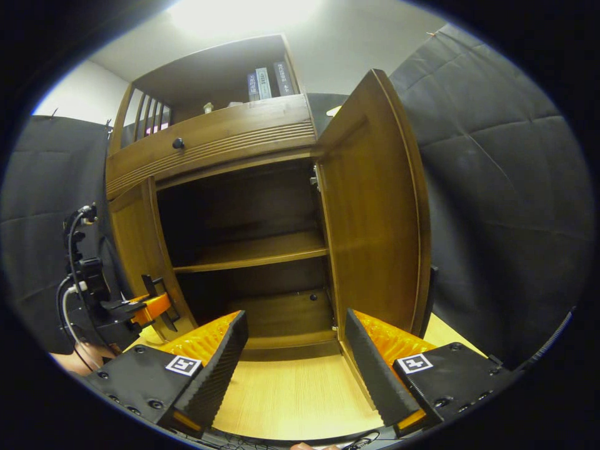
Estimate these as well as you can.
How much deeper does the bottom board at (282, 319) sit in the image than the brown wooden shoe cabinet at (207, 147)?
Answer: 276mm.
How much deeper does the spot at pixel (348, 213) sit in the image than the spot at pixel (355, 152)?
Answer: 70mm.
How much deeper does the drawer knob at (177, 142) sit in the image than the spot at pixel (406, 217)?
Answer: 204mm.
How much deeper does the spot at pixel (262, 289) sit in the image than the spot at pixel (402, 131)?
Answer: 751mm.
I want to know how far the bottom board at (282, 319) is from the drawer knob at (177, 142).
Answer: 660mm.
